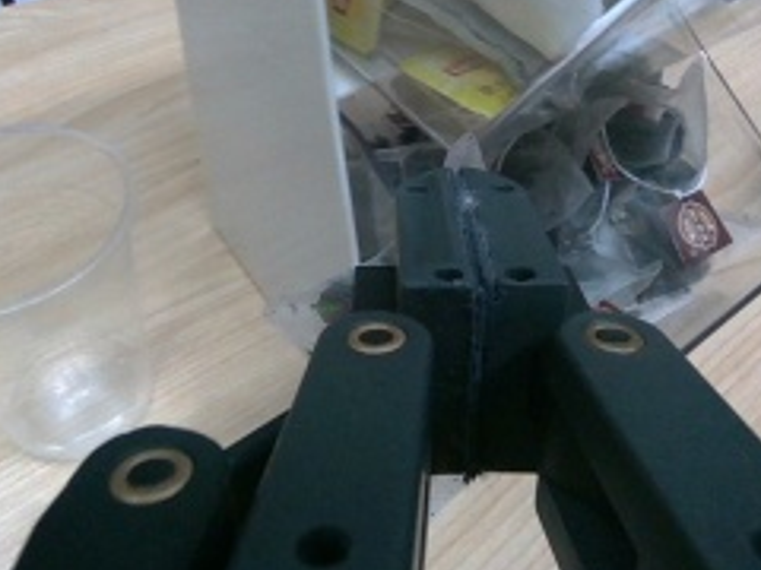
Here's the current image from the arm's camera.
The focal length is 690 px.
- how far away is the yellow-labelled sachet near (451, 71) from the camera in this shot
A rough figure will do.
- 16 cm
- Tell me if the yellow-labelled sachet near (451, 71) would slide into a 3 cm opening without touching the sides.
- yes
